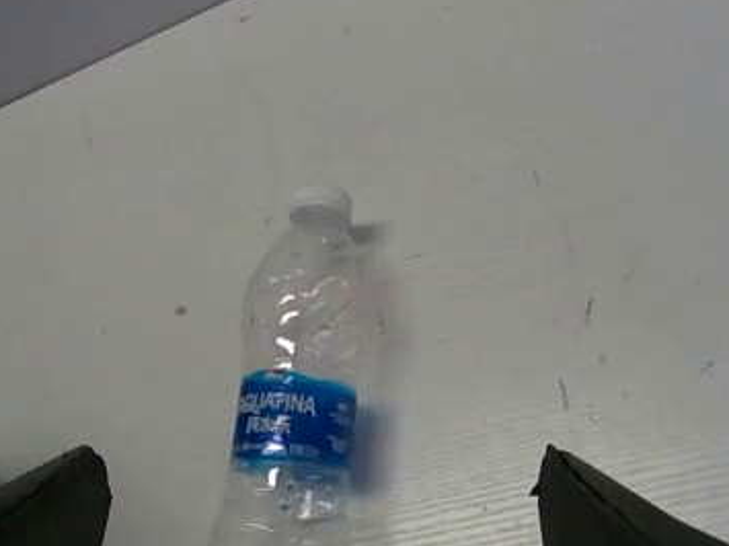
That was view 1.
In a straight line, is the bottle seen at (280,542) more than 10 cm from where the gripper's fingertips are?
Yes.
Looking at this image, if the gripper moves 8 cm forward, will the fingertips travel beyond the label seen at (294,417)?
No.
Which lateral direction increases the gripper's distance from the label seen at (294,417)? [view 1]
Right.
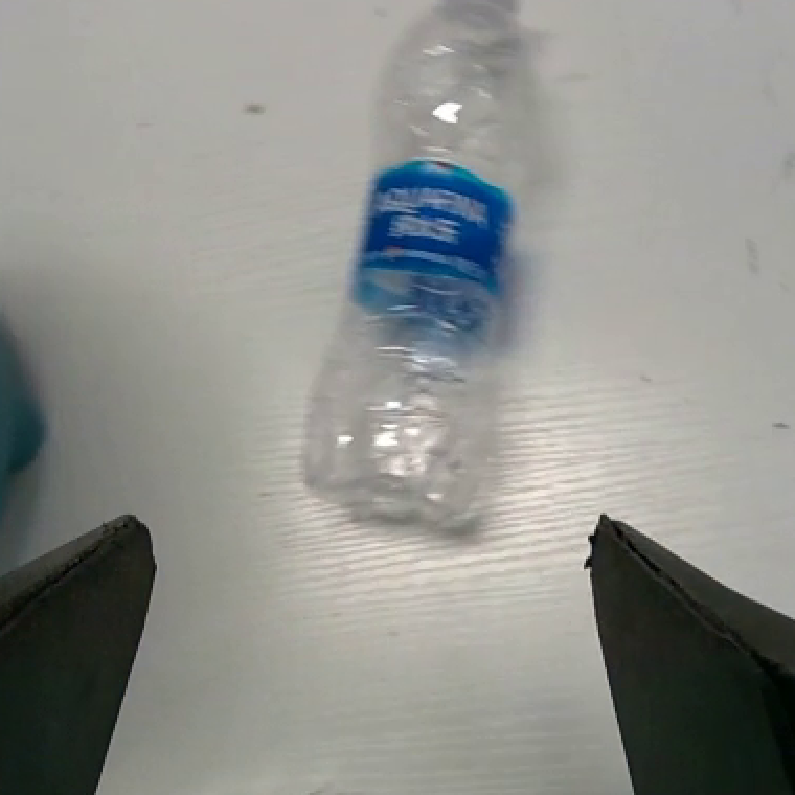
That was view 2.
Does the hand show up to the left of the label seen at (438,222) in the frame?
Yes.
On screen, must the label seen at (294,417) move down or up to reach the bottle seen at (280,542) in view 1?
Down.
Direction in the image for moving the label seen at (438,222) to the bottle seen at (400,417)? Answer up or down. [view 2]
Down.
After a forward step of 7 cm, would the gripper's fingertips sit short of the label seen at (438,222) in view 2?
Yes.
